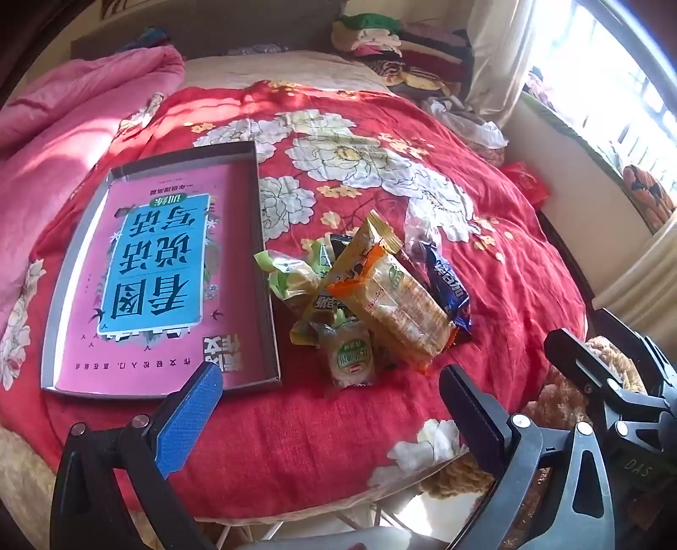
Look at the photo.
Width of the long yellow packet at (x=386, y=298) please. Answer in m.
approx. 0.045m
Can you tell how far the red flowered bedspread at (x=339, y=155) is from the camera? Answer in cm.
approx. 34.5cm
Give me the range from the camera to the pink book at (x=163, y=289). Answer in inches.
approx. 8.2in
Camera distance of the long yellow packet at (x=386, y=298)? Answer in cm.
approx. 16.3cm
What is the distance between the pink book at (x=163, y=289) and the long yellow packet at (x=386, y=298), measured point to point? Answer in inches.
approx. 7.8in
